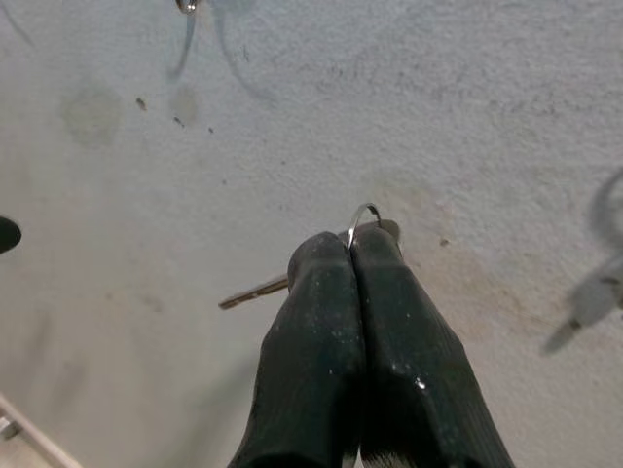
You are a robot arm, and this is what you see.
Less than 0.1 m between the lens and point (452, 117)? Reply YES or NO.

NO

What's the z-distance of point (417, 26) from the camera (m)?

roughly 0.153 m

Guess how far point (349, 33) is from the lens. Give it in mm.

roughly 168 mm

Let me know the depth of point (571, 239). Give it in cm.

roughly 15.4 cm

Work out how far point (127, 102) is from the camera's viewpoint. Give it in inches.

roughly 10.4 in

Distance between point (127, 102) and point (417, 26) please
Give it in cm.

roughly 19.9 cm

